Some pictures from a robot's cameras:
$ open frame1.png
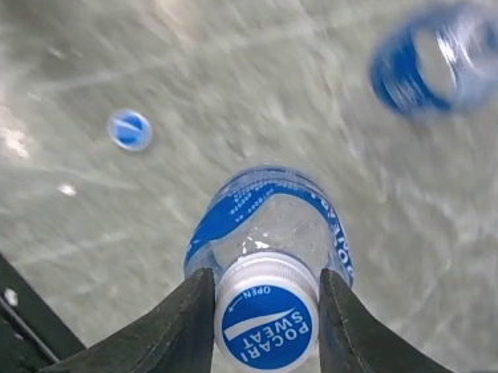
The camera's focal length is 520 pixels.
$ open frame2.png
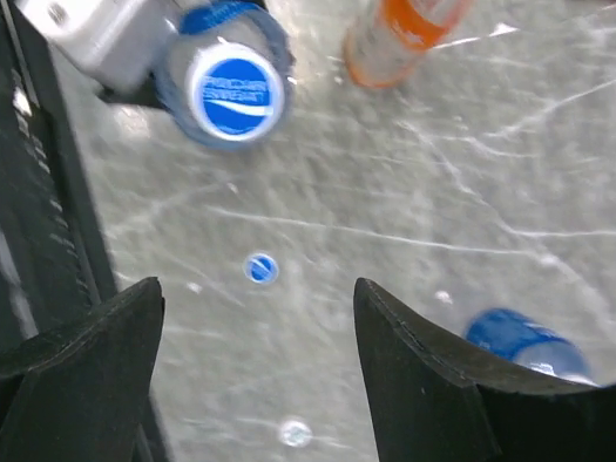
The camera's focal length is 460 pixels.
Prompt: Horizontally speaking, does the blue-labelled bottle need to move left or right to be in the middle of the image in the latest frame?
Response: Left.

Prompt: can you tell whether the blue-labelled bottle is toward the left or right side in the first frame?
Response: Right.

